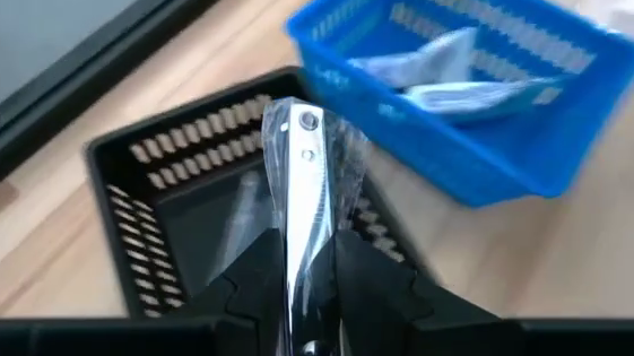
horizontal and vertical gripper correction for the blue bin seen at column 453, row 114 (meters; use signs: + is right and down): [0.091, -0.022]
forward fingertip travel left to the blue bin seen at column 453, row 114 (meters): 0.113
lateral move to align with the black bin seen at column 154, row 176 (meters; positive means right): -0.077
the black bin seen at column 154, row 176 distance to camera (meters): 0.200
